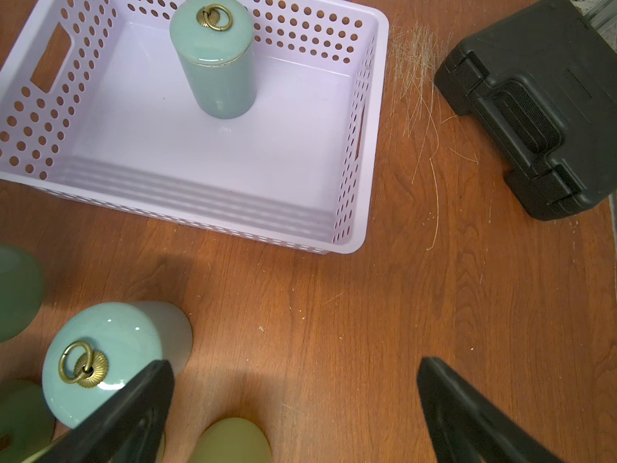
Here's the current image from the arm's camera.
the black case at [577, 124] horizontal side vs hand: Right.
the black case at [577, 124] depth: 29.0 centimetres.
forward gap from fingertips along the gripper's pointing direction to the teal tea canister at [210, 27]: 22.7 centimetres.
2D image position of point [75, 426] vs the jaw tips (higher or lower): Lower.
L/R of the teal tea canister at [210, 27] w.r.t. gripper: Left.
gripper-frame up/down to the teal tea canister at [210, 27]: 13.5 centimetres up.
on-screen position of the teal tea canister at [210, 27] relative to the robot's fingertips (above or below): Above.
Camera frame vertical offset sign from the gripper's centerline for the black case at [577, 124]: Up.
